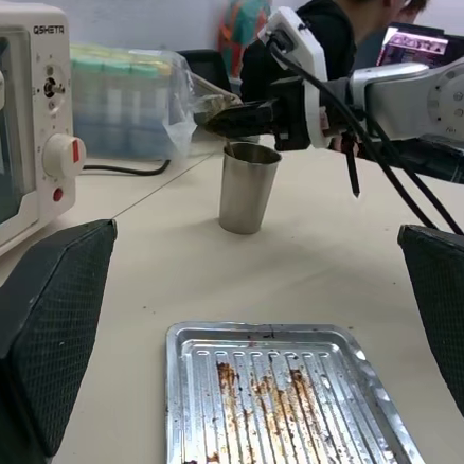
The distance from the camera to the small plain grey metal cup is 41.3 cm.
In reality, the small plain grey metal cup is 5.1 cm wide.
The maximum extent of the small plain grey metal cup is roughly 9.6 cm.
